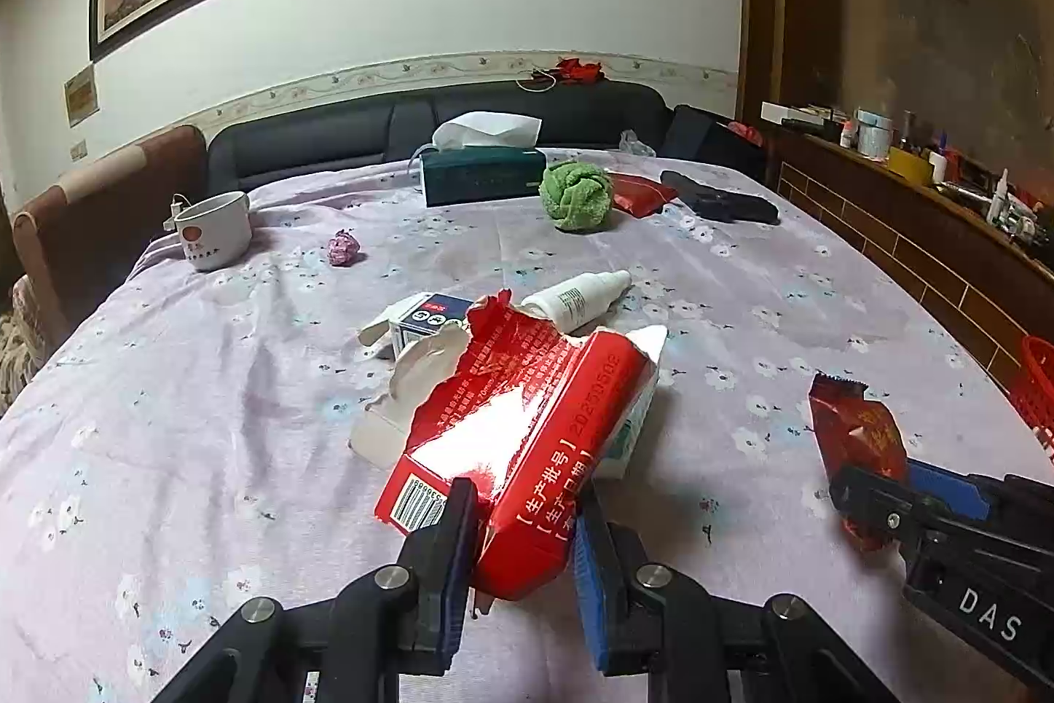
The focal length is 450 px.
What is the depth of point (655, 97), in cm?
136.0
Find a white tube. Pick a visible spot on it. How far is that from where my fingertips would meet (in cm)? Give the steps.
Where the fingertips would meet: pixel (522, 492), depth ≈ 13.1 cm
White tube: pixel (572, 302), depth ≈ 26.1 cm
Ahead = object depth - fingertip depth = 26.1 - 13.1 = 13.0 cm
Right of the fingertips ≈ 2.9 cm
Down from the fingertips ≈ -7.8 cm
Straight-line distance = sqrt(ahead^2 + right^2 + down^2) = sqrt(13.0^2 + 2.9^2 + (-7.8)^2) = 15.4 cm
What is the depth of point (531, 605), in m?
0.144
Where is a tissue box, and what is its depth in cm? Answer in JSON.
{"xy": [475, 174], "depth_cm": 47.7}
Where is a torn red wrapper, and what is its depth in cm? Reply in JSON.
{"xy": [524, 463], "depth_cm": 10.1}
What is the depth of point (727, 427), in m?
0.213
